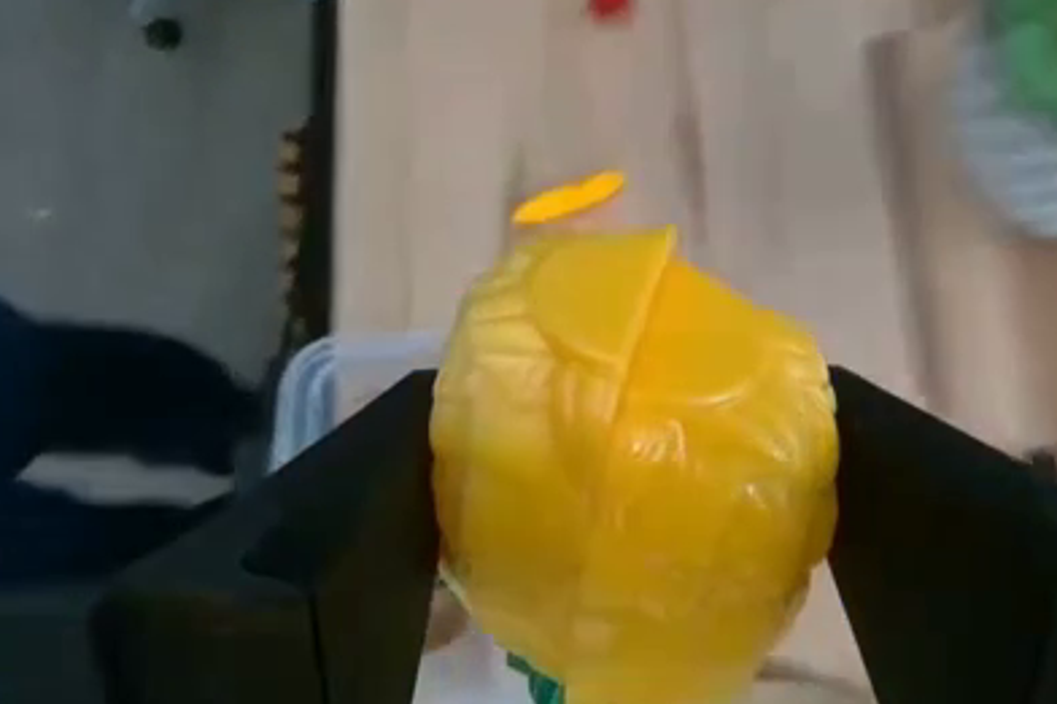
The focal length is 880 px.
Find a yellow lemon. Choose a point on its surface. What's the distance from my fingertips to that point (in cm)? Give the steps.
Where the fingertips would meet: pixel (639, 407), depth ≈ 10.9 cm
Yellow lemon: pixel (635, 465), depth ≈ 8.2 cm
Ahead = object depth − fingertip depth = 8.2 − 10.9 = -2.7 cm
Right of the fingertips ≈ -0.3 cm
Down from the fingertips ≈ 0.1 cm
Distance = √(ahead² + right² + down²) = √((-2.7)² + (-0.3)² + 0.1²) = 2.7 cm
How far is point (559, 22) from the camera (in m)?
0.523
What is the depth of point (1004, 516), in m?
0.068
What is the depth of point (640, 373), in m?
0.084
